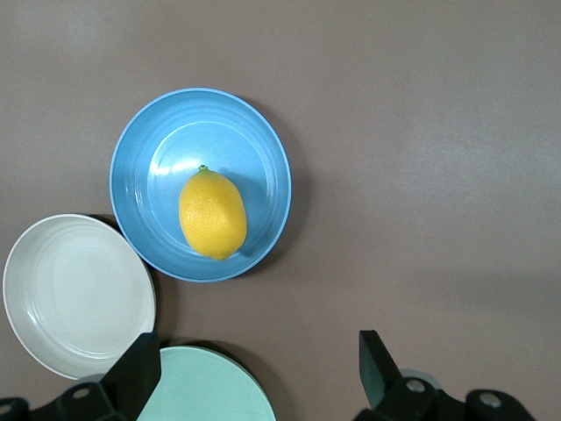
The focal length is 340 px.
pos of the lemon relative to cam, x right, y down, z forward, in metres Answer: (-0.062, 0.007, 0.307)
